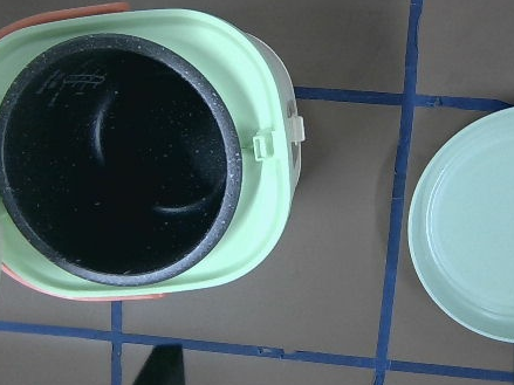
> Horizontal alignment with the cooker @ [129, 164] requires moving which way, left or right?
Left.
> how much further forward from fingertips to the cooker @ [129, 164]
Roughly 24.2 cm.
